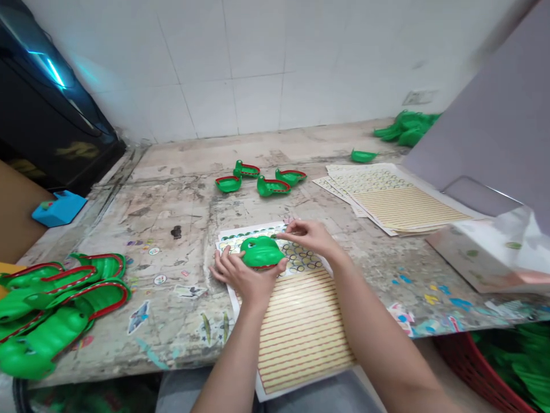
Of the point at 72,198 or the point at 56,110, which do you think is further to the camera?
the point at 56,110

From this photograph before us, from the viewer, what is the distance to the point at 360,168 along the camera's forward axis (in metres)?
0.751

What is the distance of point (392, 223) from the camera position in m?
0.516

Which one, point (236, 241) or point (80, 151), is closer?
point (236, 241)

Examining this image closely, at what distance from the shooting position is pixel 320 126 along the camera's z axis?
1.194 m

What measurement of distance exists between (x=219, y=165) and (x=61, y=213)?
584 mm

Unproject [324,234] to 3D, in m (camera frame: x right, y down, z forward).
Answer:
(0.087, 0.068, 0.351)

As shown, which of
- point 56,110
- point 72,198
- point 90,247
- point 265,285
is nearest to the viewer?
point 265,285

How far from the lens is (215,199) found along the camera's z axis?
567mm

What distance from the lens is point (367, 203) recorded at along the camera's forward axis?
57.8 cm

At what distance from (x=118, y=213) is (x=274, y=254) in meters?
0.539

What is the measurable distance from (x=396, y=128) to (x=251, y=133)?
0.728 metres

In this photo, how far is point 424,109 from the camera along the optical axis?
4.144ft

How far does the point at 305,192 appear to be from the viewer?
619 mm

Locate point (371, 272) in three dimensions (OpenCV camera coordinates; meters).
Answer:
(0.189, 0.177, 0.408)

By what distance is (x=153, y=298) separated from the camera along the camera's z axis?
313mm

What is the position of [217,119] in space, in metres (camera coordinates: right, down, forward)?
(-0.330, -0.660, 0.993)

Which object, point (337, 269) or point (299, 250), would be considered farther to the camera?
point (299, 250)

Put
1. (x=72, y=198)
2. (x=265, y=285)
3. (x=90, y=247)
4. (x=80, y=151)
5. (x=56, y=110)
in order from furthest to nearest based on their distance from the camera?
(x=80, y=151) > (x=56, y=110) > (x=72, y=198) > (x=90, y=247) > (x=265, y=285)

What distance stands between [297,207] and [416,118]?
869 mm

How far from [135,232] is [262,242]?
14.58 inches

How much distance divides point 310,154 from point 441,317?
29.84 inches

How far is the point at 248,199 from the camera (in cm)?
57.3
